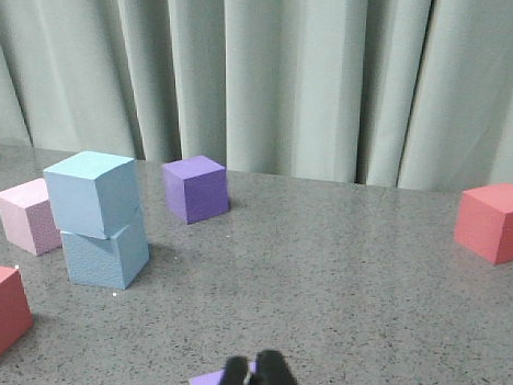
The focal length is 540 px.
Determine whether the purple cube @ 195,180 is narrower than 4.7 cm.
No

Give the depth of the purple cube @ 195,180 relative to the camera. Tell me briefly.
64.2 cm from the camera.

